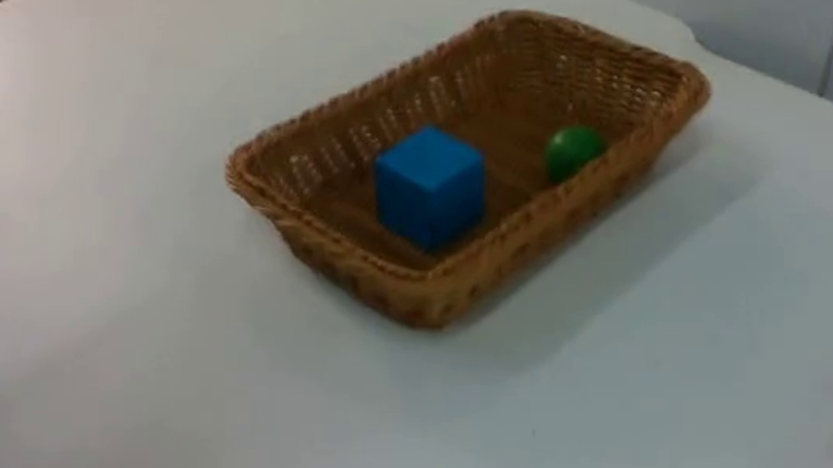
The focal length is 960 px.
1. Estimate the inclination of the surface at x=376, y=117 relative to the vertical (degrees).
Around 19°.
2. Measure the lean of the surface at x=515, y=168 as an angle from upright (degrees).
Around 90°.
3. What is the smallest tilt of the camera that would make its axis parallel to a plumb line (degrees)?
Around 49°.
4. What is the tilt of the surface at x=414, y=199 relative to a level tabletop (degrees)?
Around 90°.
